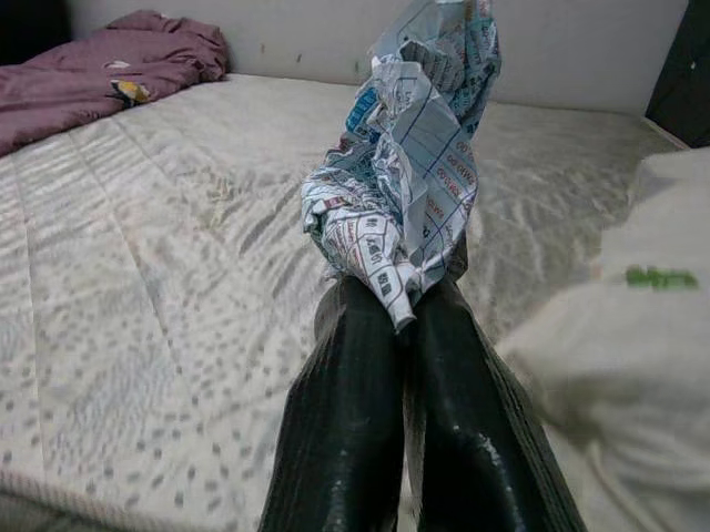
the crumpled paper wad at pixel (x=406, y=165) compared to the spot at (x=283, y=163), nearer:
crumpled paper wad at pixel (x=406, y=165)
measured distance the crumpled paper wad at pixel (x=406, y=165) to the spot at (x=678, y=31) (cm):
142.6
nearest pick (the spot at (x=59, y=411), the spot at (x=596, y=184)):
spot at (x=59, y=411)
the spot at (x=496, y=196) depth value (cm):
70.8
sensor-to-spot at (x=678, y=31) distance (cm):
112.9
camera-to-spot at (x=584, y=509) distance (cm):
26.2
